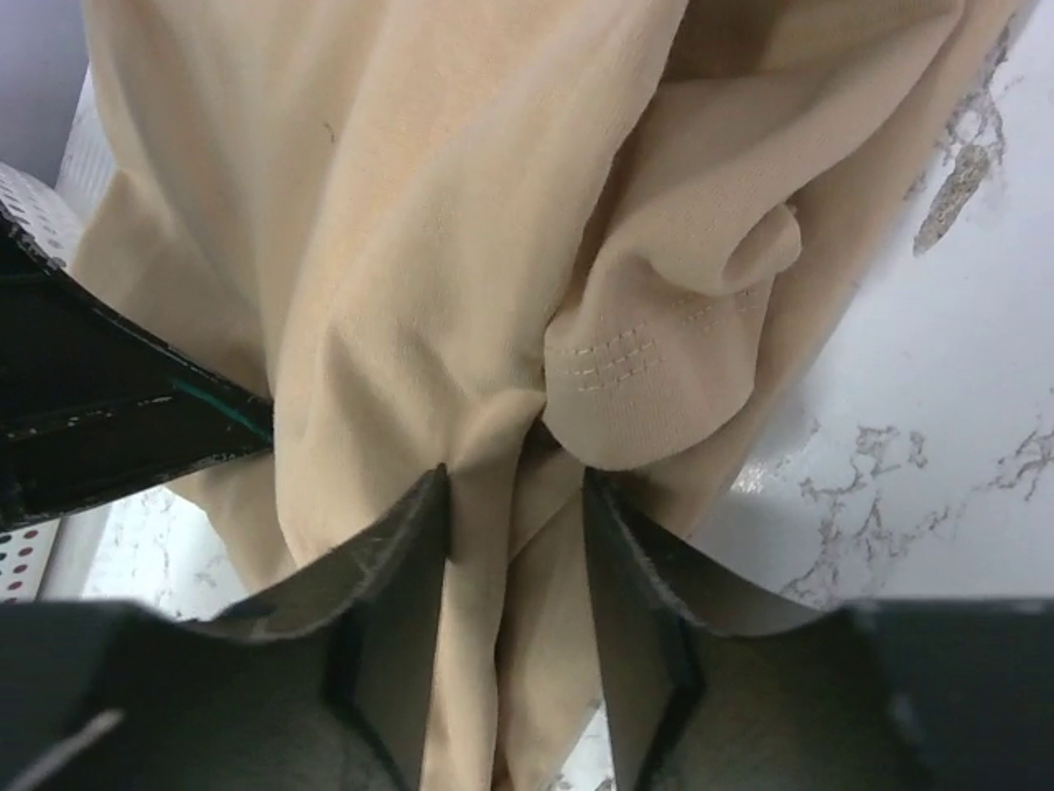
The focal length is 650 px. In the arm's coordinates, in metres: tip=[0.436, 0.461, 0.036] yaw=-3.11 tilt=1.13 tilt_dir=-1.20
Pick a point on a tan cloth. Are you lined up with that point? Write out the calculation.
Tan cloth: at (445, 226)
Going straight down, the gripper lands at: (515, 486)
Error right in the picture ≈ 0.012 m (measured parallel to the ground, though from here the point appears left of the landing spot)
Error up in the picture ≈ 0.048 m
Picture right, in the arm's axes = (cos(yaw), sin(yaw)) = (cos(-3.11), sin(-3.11)) = (-1.000, -0.032)
Picture up, in the arm's axes = (-sin(yaw), cos(yaw)) = (0.032, -1.000)
Move = error right × picture right + error up × picture up = 0.012 × (-1.000, -0.032) + 0.048 × (0.032, -1.000) = (-0.010, -0.048) m
Target = tip + move = (0.436, 0.461) + (-0.010, -0.048) = (0.426, 0.413) m
Distance to move = √((-0.010)² + (-0.048)²) = 0.049 m
Lined up (within 0.02 m)? 0.049 ≥ 0.02, so no
